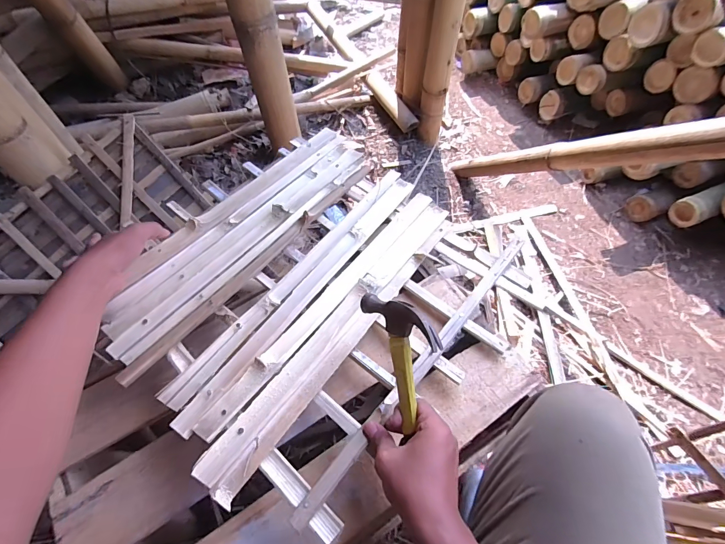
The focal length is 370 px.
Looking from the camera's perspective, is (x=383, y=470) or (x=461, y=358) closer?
(x=383, y=470)

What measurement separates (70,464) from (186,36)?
58.38 inches

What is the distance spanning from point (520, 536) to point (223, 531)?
1.033 ft

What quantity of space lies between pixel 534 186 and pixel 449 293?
79.1cm

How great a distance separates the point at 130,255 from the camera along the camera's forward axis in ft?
1.453

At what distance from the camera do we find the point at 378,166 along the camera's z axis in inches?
46.98

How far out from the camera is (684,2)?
2.906 ft

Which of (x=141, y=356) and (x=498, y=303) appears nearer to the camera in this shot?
(x=141, y=356)

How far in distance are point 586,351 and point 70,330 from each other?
979mm

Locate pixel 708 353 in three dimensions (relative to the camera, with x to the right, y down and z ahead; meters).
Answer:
(0.839, 0.198, 0.932)

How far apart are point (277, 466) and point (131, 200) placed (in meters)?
0.650

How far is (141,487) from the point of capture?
16.87 inches

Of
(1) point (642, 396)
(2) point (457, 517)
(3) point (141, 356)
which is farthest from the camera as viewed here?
(1) point (642, 396)

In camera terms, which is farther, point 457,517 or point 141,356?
point 141,356

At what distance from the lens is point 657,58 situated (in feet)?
3.446

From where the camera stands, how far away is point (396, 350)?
40.6 cm

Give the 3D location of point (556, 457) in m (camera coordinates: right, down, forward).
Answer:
(0.190, 0.182, 0.372)

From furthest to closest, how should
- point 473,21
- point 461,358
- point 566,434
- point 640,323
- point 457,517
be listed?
point 473,21, point 640,323, point 461,358, point 566,434, point 457,517

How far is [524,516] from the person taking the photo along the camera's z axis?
0.368 m

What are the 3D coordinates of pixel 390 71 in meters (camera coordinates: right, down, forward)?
(0.108, -0.805, 1.471)

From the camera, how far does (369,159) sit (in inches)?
47.59

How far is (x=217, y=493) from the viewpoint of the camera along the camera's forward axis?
1.194 ft

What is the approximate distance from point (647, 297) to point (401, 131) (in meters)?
0.840
